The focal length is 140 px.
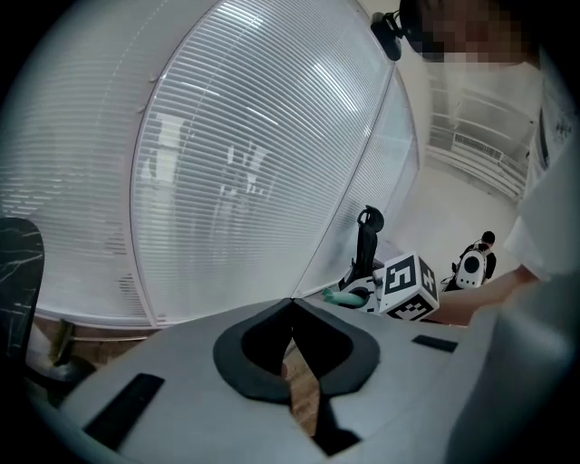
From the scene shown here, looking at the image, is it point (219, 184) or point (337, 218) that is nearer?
point (219, 184)

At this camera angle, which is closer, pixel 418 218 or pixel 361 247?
pixel 361 247

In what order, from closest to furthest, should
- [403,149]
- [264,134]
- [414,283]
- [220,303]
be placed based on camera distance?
[414,283] < [264,134] < [220,303] < [403,149]

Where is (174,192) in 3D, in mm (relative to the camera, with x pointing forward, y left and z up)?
(379, 402, 134)

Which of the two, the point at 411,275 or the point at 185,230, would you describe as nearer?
the point at 411,275

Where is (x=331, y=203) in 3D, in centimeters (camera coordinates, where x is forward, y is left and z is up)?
(89.0, -27.0, 18.9)

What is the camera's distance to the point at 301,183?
0.674m

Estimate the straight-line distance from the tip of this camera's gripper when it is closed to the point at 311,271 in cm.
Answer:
113.8

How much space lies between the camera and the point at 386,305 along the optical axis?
149mm

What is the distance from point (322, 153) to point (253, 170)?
14.89 inches

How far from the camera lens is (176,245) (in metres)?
0.460

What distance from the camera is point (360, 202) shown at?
111.6 centimetres

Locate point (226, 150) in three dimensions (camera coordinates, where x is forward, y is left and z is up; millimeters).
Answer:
(417, 229, 286)

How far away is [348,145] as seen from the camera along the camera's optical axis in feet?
2.353

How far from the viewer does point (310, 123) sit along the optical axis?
1.725ft

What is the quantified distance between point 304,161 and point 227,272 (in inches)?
27.26

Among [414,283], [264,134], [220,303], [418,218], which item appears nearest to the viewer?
[414,283]

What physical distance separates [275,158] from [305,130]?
0.641 feet

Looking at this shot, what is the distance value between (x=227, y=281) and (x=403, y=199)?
9.766 feet

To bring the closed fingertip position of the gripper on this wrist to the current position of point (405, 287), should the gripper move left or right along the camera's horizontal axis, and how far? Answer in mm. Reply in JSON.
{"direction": "right", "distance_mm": 141}

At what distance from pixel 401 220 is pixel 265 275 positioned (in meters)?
2.957

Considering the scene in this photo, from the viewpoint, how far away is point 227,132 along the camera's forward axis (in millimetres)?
387

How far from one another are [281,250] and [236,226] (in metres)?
0.337

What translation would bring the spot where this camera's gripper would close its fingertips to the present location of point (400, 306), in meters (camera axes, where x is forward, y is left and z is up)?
(0.028, -0.135, -0.046)

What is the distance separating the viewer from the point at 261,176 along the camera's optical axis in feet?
1.776

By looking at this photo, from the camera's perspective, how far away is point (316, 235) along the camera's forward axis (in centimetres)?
96.8

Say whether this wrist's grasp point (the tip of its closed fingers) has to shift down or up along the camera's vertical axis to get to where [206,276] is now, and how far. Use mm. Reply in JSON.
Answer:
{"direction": "down", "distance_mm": 177}
